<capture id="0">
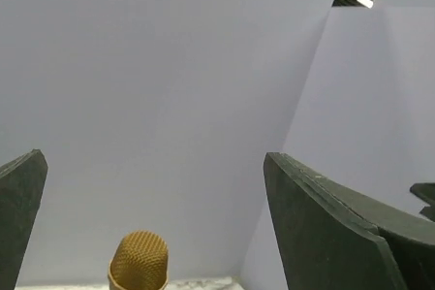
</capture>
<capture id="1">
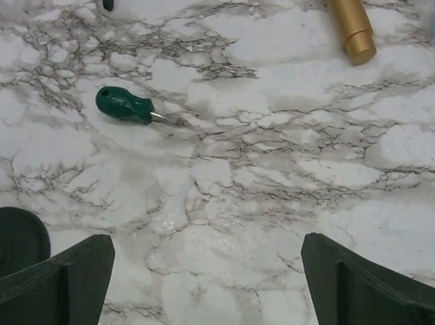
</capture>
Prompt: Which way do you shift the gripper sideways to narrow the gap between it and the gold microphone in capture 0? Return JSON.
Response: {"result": "left"}

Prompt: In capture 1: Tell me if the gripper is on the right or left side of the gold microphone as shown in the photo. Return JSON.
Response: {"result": "left"}

